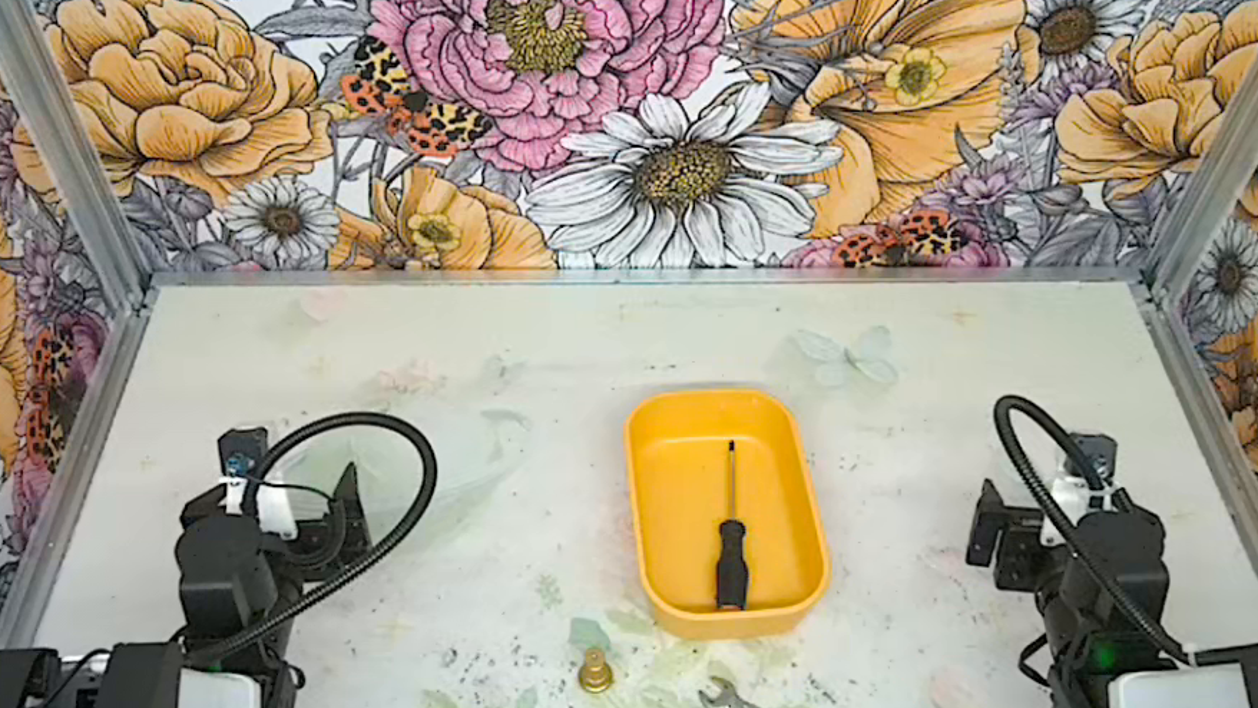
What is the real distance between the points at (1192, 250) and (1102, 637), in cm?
66.2
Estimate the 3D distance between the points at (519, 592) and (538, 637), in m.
0.048
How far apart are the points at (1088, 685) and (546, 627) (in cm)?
44.4
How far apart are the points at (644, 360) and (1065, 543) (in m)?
0.473
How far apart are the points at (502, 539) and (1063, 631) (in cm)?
49.2
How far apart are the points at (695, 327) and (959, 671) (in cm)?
45.9
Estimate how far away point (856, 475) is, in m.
1.075
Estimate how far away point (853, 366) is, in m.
1.162
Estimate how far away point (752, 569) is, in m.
0.988
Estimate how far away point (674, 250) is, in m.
1.260
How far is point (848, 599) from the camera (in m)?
0.988
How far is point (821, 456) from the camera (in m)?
1.089
